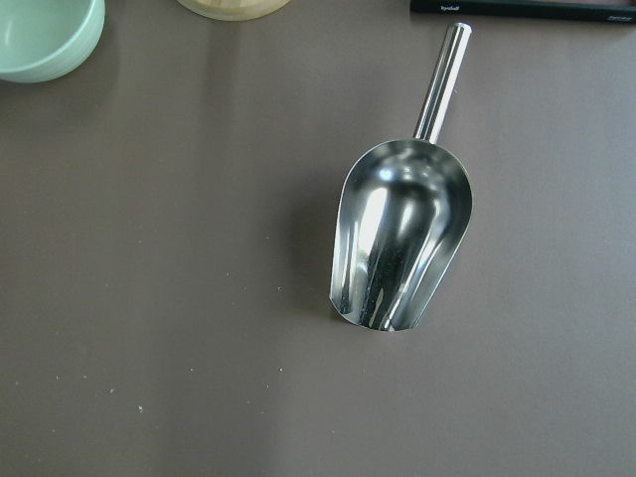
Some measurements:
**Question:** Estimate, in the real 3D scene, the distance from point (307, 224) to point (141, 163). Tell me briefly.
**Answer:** ~5.9 inches

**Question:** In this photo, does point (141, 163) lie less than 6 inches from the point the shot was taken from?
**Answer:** No.

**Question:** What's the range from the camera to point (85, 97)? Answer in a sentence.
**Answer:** Point (85, 97) sits about 15.7 inches away.

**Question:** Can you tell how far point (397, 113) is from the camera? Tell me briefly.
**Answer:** Estimated at 15.3 inches.

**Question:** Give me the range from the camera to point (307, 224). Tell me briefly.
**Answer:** Depth: 14.8 inches.

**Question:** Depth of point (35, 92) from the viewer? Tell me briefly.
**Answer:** Estimated at 15.7 inches.

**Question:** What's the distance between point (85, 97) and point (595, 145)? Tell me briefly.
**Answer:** 17.1 inches

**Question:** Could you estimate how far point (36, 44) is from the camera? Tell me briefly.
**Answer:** Somewhere near 15.7 inches.

